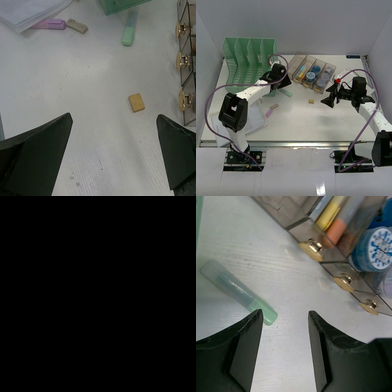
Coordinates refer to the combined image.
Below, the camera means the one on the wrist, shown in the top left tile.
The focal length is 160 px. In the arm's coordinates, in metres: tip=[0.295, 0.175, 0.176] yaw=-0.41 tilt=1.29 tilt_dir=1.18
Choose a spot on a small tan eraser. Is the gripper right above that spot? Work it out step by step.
Small tan eraser: at (136, 102)
Going straight down, the gripper lands at: (120, 142)
Offset right in the picture ~ 0.031 m
Offset up in the picture ~ 0.074 m
Picture right, in the arm's axes = (cos(yaw), sin(yaw)) = (cos(-0.41), sin(-0.41)) = (0.917, -0.399)
Picture up, in the arm's axes = (-sin(yaw), cos(yaw)) = (0.399, 0.917)
Move = offset right * picture right + offset up * picture up = 0.031 * (0.917, -0.399) + 0.074 * (0.399, 0.917) = (0.058, 0.055) m
Target = tip + move = (0.295, 0.175) + (0.058, 0.055) = (0.353, 0.230) m
Length of the move = sqrt(0.058**2 + 0.055**2) = 0.080 m
Lined up (within 0.02 m)? 0.080 >= 0.02, so no
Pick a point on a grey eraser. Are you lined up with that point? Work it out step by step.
Grey eraser: at (77, 25)
Going straight down, the gripper lands at: (120, 142)
Offset right in the picture ~ -0.107 m
Offset up in the picture ~ 0.275 m
Picture right, in the arm's axes = (cos(yaw), sin(yaw)) = (cos(-0.41), sin(-0.41)) = (0.917, -0.399)
Picture up, in the arm's axes = (-sin(yaw), cos(yaw)) = (0.399, 0.917)
Move = offset right * picture right + offset up * picture up = -0.107 * (0.917, -0.399) + 0.275 * (0.399, 0.917) = (0.012, 0.295) m
Target = tip + move = (0.295, 0.175) + (0.012, 0.295) = (0.307, 0.470) m
Length of the move = sqrt(0.012**2 + 0.295**2) = 0.295 m
Lined up (within 0.02 m)? 0.295 >= 0.02, so no
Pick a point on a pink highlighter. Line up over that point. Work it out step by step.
Pink highlighter: at (51, 24)
Going straight down, the gripper lands at: (120, 142)
Offset right in the picture ~ -0.174 m
Offset up in the picture ~ 0.279 m
Picture right, in the arm's axes = (cos(yaw), sin(yaw)) = (cos(-0.41), sin(-0.41)) = (0.917, -0.399)
Picture up, in the arm's axes = (-sin(yaw), cos(yaw)) = (0.399, 0.917)
Move = offset right * picture right + offset up * picture up = -0.174 * (0.917, -0.399) + 0.279 * (0.399, 0.917) = (-0.048, 0.325) m
Target = tip + move = (0.295, 0.175) + (-0.048, 0.325) = (0.247, 0.500) m
Length of the move = sqrt((-0.048)**2 + 0.325**2) = 0.329 m
Lined up before the move (within 0.02 m)? 0.329 >= 0.02, so no
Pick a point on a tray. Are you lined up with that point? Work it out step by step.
Tray: at (186, 65)
Going straight down, the gripper lands at: (120, 142)
Offset right in the picture ~ 0.124 m
Offset up in the picture ~ 0.136 m
Picture right, in the arm's axes = (cos(yaw), sin(yaw)) = (cos(-0.41), sin(-0.41)) = (0.917, -0.399)
Picture up, in the arm's axes = (-sin(yaw), cos(yaw)) = (0.399, 0.917)
Move = offset right * picture right + offset up * picture up = 0.124 * (0.917, -0.399) + 0.136 * (0.399, 0.917) = (0.168, 0.075) m
Target = tip + move = (0.295, 0.175) + (0.168, 0.075) = (0.463, 0.250) m
Length of the move = sqrt(0.168**2 + 0.075**2) = 0.184 m
Lined up (within 0.02 m)? 0.184 >= 0.02, so no
